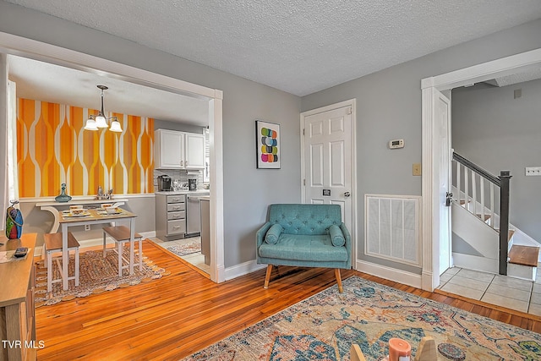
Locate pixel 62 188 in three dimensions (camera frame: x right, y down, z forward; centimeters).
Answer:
(-338, 14, 426)

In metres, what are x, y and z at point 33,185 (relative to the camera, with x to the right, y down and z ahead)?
(-3.72, 0.08, 4.09)

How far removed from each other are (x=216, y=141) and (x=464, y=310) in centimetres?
283

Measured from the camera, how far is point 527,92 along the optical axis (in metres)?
3.72

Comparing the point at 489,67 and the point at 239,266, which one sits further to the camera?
the point at 239,266

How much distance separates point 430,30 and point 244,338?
9.48 feet

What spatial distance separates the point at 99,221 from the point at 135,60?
6.05 ft

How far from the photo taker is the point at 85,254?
4.00m

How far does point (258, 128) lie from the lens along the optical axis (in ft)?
11.0

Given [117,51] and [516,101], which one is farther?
[516,101]

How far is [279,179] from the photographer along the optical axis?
3639 millimetres

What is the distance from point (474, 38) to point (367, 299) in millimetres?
2569

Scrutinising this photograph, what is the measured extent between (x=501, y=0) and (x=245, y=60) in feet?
6.93

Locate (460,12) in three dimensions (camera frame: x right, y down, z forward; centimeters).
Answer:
(144, -128, 198)

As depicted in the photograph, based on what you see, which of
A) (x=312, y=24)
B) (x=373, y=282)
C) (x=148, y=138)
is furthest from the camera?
(x=148, y=138)

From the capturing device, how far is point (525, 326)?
1993 millimetres

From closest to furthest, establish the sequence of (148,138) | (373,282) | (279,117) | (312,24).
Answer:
(312,24) < (373,282) < (279,117) < (148,138)

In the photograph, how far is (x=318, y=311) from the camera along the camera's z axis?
2.24 metres

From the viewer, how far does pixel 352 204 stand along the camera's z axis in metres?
3.31

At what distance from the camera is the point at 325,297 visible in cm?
251

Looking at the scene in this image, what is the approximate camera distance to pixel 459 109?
433 centimetres

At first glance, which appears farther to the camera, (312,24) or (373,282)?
(373,282)

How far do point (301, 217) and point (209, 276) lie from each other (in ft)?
4.31
